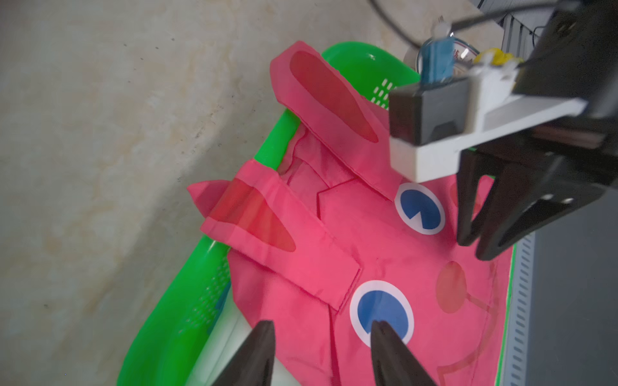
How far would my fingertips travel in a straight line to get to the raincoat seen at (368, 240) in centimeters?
approx 10.1 cm
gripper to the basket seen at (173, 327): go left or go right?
Going by the photo, left.
